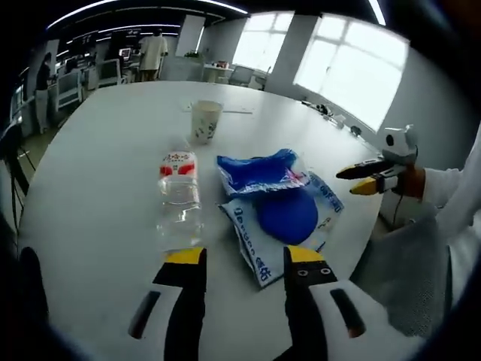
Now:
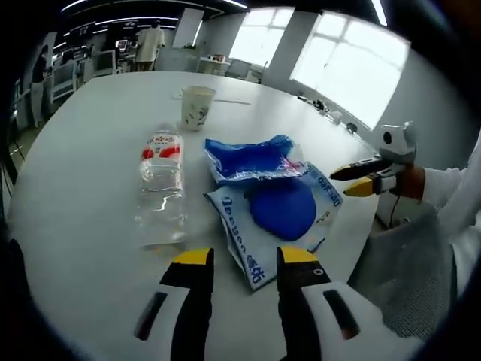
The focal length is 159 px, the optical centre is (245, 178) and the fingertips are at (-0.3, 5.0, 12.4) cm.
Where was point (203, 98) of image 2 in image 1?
[212, 113]
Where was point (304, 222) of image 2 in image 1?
[306, 228]
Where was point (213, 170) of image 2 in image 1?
[225, 184]
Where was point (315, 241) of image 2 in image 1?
[316, 244]
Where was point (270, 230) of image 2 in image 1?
[276, 236]
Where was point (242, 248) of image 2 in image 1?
[252, 251]
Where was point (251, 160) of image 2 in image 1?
[258, 174]
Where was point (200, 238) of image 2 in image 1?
[213, 243]
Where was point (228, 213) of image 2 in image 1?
[240, 221]
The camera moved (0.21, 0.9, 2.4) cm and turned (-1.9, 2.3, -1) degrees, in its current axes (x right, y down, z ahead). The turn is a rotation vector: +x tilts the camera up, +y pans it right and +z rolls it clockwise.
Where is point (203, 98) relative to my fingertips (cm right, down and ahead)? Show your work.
Same point in image 1: (212, 113)
Lens distortion: too large to triangulate
Depth by eye: about 24.7 cm
Right of the camera: about -7.4 cm
Down from the camera: about -14.2 cm
Offset = (right, down, depth) - fingertips = (-7.4, -14.2, 24.7) - (-0.3, 5.0, 12.4) = (-7.1, -19.2, 12.3) cm
Between the fingers? no
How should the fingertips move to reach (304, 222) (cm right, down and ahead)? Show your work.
Same point in image 1: (306, 228)
Lens distortion: small
Corrected for the turn = (306, 228) rotated by (1.9, -2.3, 1) degrees = (297, 223)
Disparity in x = 297 - 304 = -7 px, too small to triangulate
Depth by eye: about 18.6 cm
Right of the camera: about 7.4 cm
Down from the camera: about 5.6 cm
Offset = (right, down, depth) - fingertips = (7.4, 5.6, 18.6) - (-0.3, 5.0, 12.4) = (7.7, 0.6, 6.2) cm
Between the fingers? no
